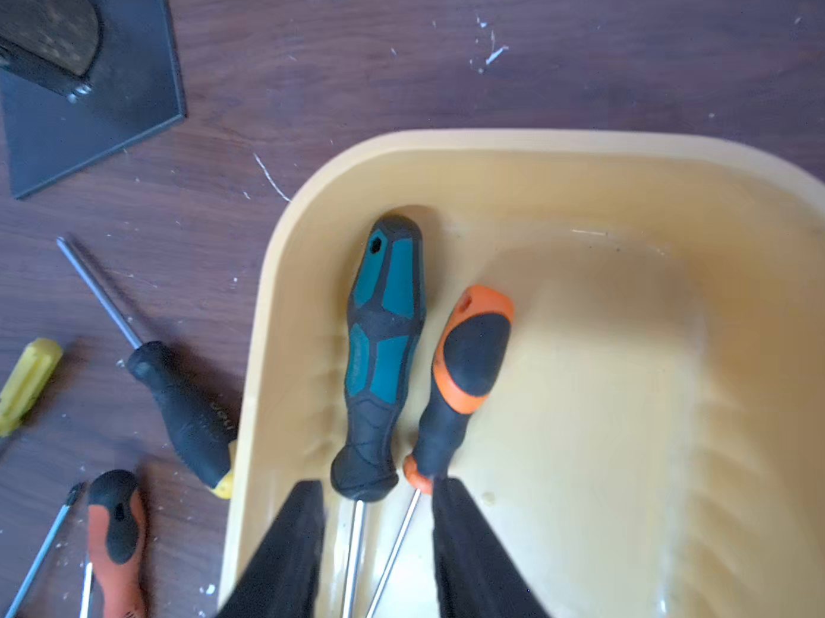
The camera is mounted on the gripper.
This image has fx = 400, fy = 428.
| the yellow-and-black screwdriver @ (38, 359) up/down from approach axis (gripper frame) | Down: 6 cm. |
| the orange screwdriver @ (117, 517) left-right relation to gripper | Left. |
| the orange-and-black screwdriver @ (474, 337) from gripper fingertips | 7 cm. |
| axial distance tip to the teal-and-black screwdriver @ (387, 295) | 7 cm. |
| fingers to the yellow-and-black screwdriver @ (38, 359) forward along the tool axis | 13 cm. |
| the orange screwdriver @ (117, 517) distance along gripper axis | 7 cm. |
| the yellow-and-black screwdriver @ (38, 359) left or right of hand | Left. |
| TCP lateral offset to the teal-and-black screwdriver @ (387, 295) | Right: 1 cm. |
